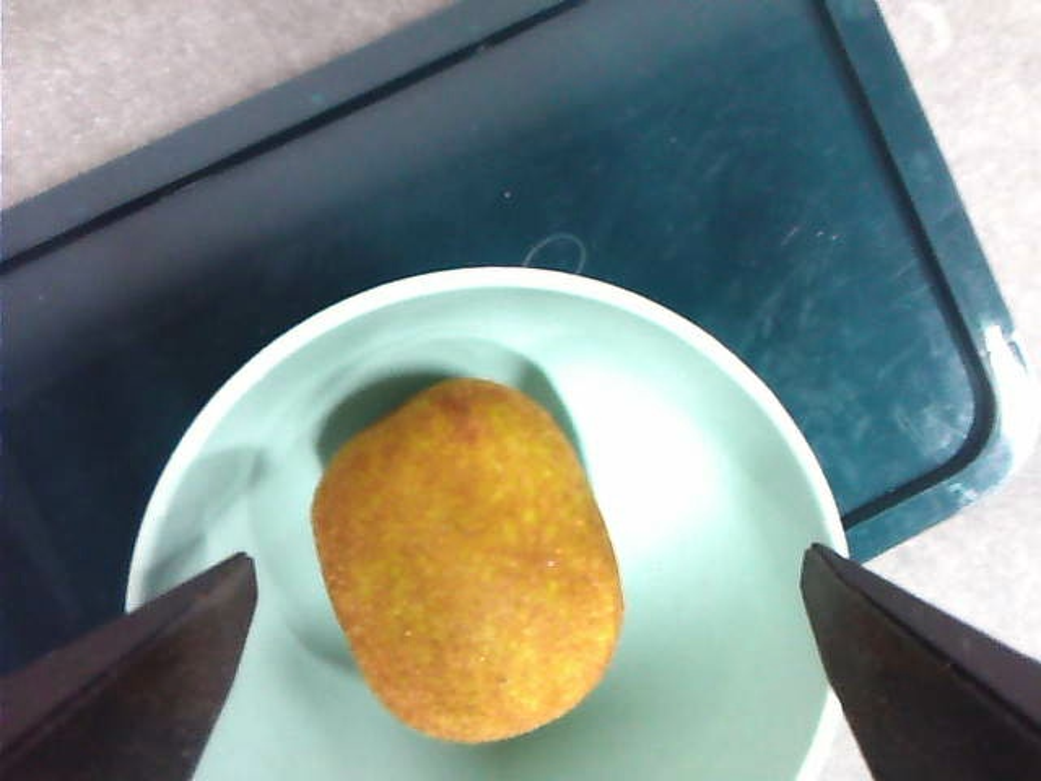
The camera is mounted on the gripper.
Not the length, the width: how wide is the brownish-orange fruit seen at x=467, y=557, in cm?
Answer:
5.6 cm.
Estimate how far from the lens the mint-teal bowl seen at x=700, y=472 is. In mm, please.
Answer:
166 mm.
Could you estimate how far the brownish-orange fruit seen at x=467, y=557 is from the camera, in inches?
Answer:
5.3 in.
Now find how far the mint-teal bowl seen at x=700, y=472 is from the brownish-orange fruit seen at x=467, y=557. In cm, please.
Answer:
5.9 cm.
